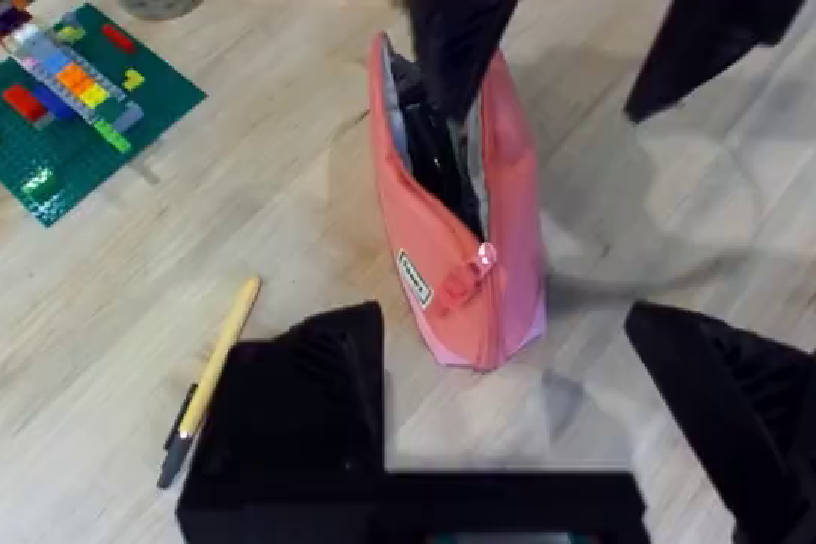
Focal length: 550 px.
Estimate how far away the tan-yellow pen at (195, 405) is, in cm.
34.5
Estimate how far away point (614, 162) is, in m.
0.417
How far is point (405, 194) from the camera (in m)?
0.318
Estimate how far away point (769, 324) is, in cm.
36.7
